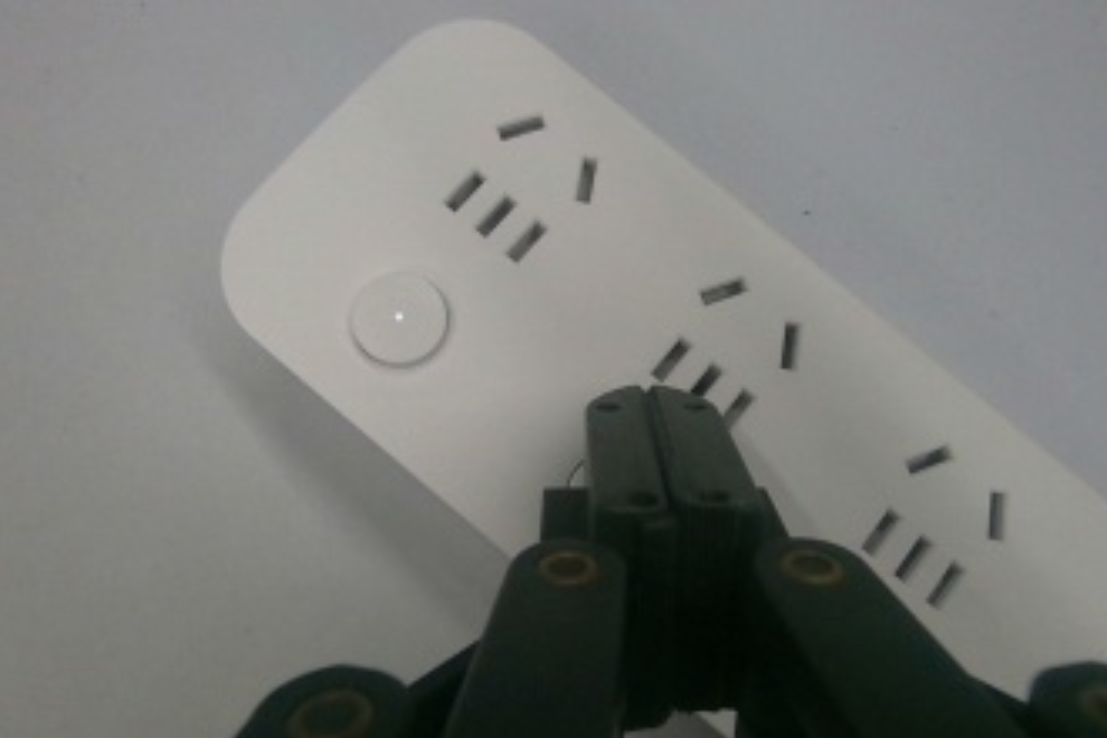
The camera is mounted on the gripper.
the round button at 400,317 measured width (inches): 0.6
